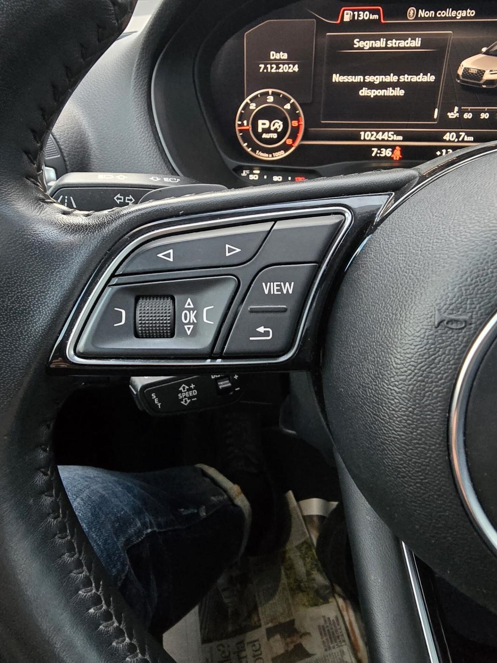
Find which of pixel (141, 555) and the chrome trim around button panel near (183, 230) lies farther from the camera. pixel (141, 555)
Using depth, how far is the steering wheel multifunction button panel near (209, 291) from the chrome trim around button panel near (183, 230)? 2.0cm
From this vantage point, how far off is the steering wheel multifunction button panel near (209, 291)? 24.1cm
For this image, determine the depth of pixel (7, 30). 21.3cm
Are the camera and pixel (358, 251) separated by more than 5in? yes
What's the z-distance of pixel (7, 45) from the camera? 21.4cm
